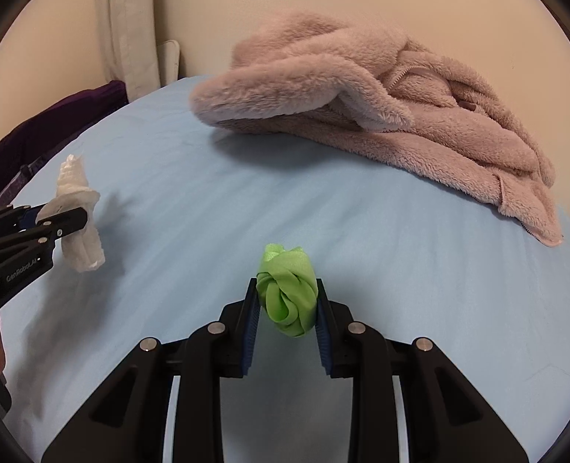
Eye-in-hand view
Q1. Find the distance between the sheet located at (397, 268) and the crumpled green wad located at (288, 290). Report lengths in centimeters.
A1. 10.3 cm.

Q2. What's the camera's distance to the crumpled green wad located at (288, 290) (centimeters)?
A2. 10.0 cm.

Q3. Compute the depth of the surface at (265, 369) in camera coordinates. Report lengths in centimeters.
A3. 11.7 cm.

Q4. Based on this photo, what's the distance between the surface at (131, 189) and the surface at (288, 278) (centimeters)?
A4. 22.4 cm.

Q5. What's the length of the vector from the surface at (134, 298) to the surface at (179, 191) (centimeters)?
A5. 11.6 cm.

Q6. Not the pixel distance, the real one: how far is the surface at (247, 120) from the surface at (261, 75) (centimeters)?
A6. 14.7 cm.

